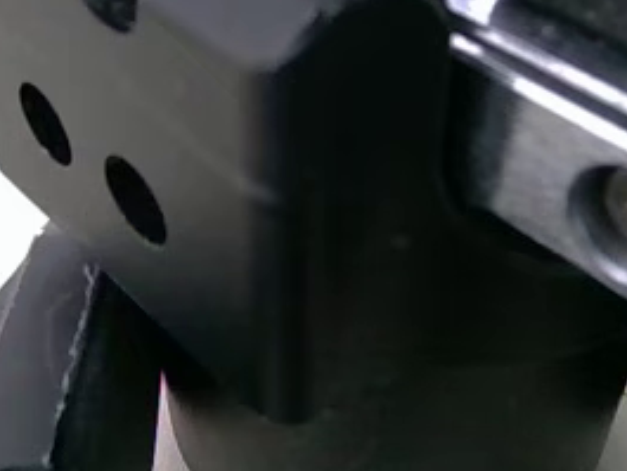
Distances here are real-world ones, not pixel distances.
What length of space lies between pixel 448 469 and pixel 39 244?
0.037 m

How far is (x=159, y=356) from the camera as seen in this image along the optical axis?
0.256 feet

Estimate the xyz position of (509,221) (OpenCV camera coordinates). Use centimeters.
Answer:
(1.1, -0.1, 5.3)

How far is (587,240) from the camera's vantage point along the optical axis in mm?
51

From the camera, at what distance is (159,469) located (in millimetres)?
97

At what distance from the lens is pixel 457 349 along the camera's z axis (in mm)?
61

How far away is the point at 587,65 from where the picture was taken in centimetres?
5.0

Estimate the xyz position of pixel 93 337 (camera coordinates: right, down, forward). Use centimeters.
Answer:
(-1.5, 0.7, 6.6)

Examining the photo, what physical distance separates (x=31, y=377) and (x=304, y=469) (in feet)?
0.078

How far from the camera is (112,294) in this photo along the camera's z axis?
69 millimetres

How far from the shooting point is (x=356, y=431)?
71mm

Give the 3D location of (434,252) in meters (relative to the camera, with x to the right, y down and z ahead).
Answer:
(0.007, 0.001, 0.055)

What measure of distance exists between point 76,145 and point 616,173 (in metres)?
0.032

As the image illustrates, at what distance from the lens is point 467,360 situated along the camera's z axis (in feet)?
0.207

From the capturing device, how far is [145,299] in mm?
61
